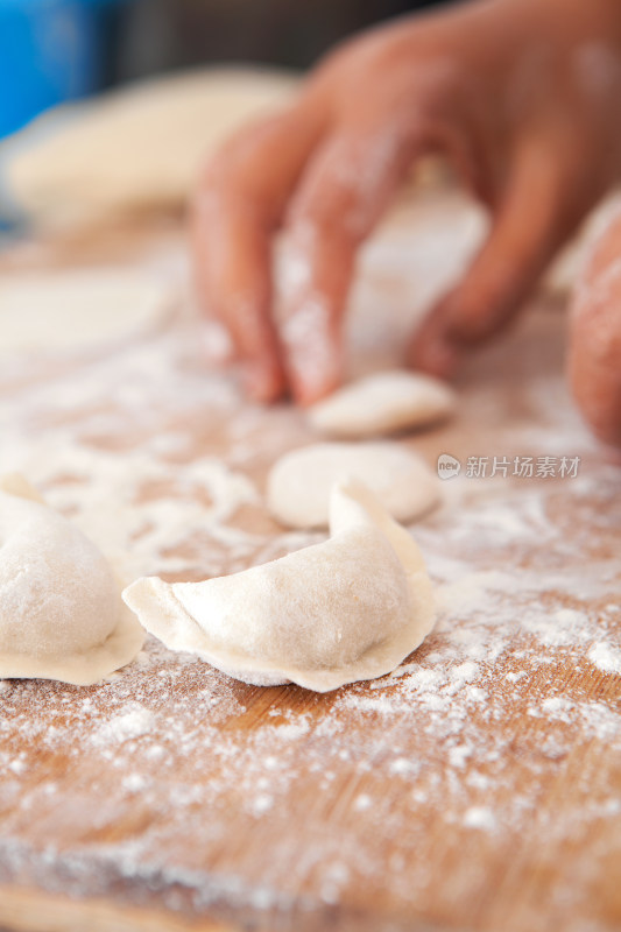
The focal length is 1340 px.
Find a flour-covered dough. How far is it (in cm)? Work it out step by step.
Position in the image: (305, 606)
Edge pixels: (154, 634), (429, 580)
Apparent size = √((429 − 154)² + (634 − 580)²) = 280 px
Actual size ≈ 5.7 cm
Depth = focal length × actual size / apparent size = 1340 × 5.7 / 280 = 27.3 cm
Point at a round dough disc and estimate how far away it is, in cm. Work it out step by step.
Position in the image: (353, 461)
Edge pixels: (267, 485), (436, 477)
Apparent size = √((436 − 267)² + (485 − 477)²) = 169 px
Actual size ≈ 4.3 cm
Depth = focal length × actual size / apparent size = 1340 × 4.3 / 169 = 34.1 cm
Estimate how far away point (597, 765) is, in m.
0.248
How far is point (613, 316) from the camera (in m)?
0.325
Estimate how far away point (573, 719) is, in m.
0.258
